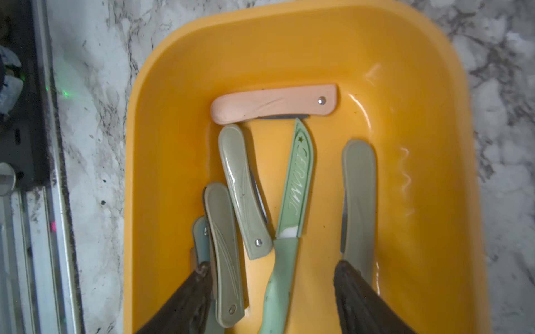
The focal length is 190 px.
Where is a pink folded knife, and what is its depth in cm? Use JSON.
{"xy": [272, 102], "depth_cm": 14.2}
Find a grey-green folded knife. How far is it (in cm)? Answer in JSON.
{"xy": [358, 196], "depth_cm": 12.7}
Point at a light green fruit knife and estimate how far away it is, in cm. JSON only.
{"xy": [296, 185], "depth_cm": 14.0}
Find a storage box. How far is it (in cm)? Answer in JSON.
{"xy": [420, 86], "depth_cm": 9.6}
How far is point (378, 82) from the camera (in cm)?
12.2
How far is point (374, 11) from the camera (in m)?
0.09
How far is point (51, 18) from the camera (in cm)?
18.7
